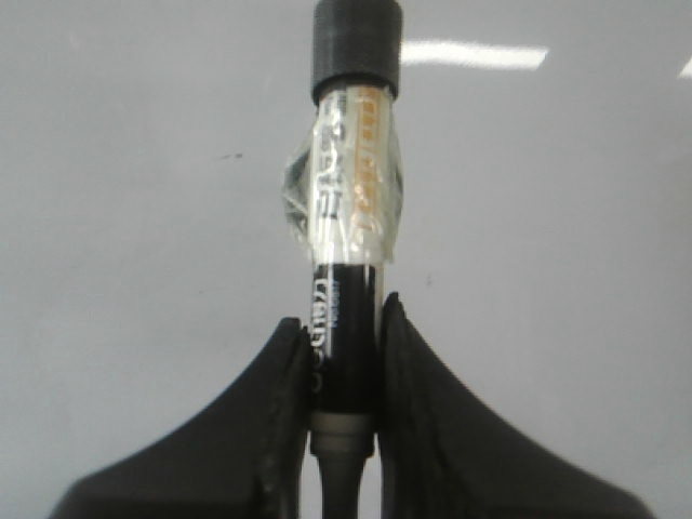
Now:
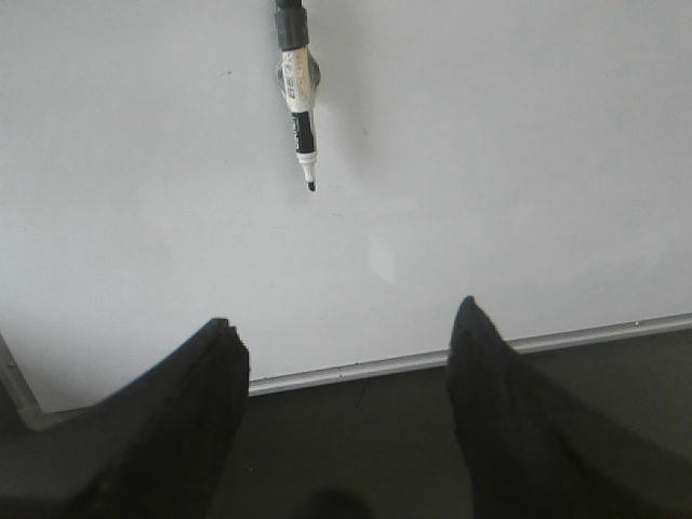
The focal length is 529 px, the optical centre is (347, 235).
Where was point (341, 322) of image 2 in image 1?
out of view
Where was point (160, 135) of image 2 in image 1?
[106, 227]
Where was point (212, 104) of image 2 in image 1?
[200, 192]
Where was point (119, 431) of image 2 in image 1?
on the gripper
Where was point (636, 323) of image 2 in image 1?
out of view
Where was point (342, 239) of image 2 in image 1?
hidden
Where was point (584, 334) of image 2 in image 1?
out of view
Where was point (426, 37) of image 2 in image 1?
[545, 151]
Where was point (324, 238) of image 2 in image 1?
hidden
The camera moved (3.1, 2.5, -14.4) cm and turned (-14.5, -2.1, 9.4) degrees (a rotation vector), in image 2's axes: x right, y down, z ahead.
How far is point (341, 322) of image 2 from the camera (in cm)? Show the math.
Match in image 1: out of view, so can't triangulate
Depth ~ 47.5 cm
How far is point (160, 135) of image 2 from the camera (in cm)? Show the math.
Match in image 1: (106, 227)
Lens distortion: small
Corrected for the turn = (106, 227) rotated by (14.5, 2.1, -9.4) degrees = (114, 131)
Parallax in x = 114 - 160 = -46 px
Pixels from centre = 114 - 347 = -233 px
Depth = (focal length * move right - pixels from centre * move ahead) / parallax = (529 * 3.1 - (-233) * (-14.4)) / (-46) = (1639.9 - 3355.2) / (-46) = -1715.3 / (-46) = 37.3 cm
